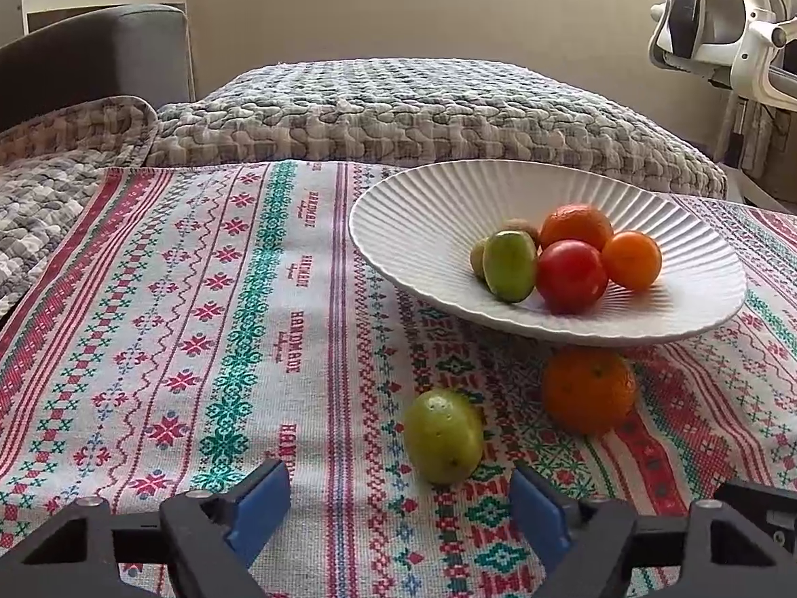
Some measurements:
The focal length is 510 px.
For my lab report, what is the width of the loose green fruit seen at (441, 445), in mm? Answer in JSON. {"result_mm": 26}
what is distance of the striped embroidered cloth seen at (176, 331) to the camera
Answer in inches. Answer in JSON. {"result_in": 9}
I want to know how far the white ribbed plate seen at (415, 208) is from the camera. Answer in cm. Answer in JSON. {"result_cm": 29}
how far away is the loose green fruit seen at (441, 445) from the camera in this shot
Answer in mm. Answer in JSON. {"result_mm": 160}
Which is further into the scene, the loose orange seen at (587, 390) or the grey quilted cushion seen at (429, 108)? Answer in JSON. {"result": "grey quilted cushion"}
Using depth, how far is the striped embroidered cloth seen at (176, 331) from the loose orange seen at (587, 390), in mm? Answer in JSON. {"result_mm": 190}
